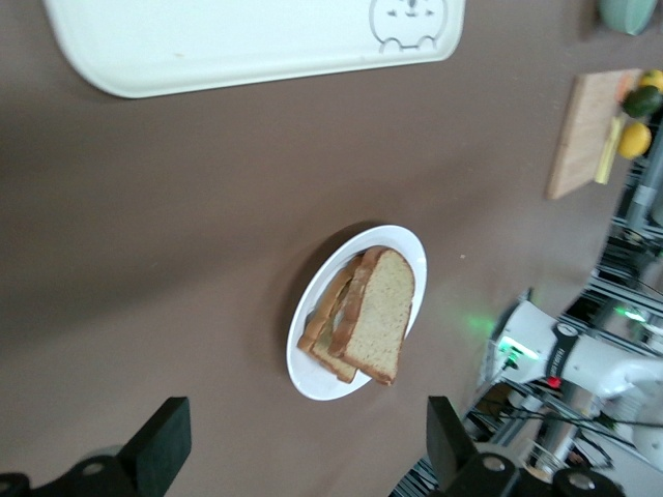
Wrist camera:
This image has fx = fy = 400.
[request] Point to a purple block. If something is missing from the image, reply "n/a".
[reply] n/a
